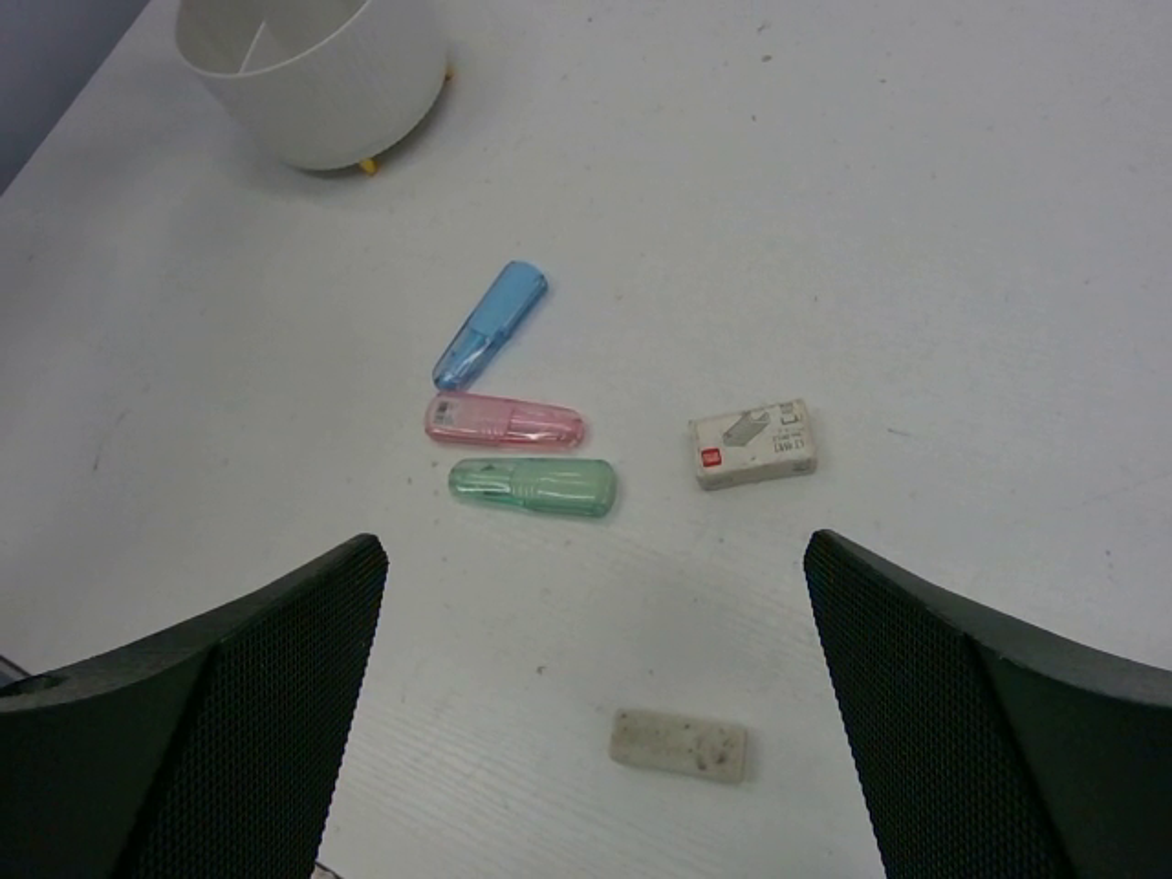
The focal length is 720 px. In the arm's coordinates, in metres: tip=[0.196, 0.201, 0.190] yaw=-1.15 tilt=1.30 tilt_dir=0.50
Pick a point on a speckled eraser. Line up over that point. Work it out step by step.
Speckled eraser: pixel (678, 744)
Where the gripper would land: (710, 657)
Offset right in the picture ≈ -0.014 m
Offset up in the picture ≈ -0.036 m
Picture right, in the arm's axes = (cos(yaw), sin(yaw)) = (cos(-1.15), sin(-1.15)) = (0.408, -0.913)
Picture up, in the arm's axes = (-sin(yaw), cos(yaw)) = (0.913, 0.408)
Move = offset right · picture right + offset up · picture up = -0.014 · (0.408, -0.913) + (-0.036) · (0.913, 0.408) = (-0.039, -0.002) m
Target = tip + move = (0.196, 0.201) + (-0.039, -0.002) = (0.157, 0.199) m
Distance to move = √((-0.039)² + (-0.002)²) = 0.039 m
Lined up before moving (within 0.02 m)? 0.039 ≥ 0.02, so no
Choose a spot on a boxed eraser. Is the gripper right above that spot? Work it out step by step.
Boxed eraser: pixel (751, 445)
Where the gripper would land: (710, 657)
Offset right in the picture ≈ 0.026 m
Offset up in the picture ≈ 0.089 m
Picture right, in the arm's axes = (cos(yaw), sin(yaw)) = (cos(-1.15), sin(-1.15)) = (0.408, -0.913)
Picture up, in the arm's axes = (-sin(yaw), cos(yaw)) = (0.913, 0.408)
Move = offset right · picture right + offset up · picture up = 0.026 · (0.408, -0.913) + 0.089 · (0.913, 0.408) = (0.092, 0.013) m
Target = tip + move = (0.196, 0.201) + (0.092, 0.013) = (0.288, 0.214) m
Distance to move = √(0.092² + 0.013²) = 0.093 m
Lined up (within 0.02 m)? 0.093 ≥ 0.02, so no
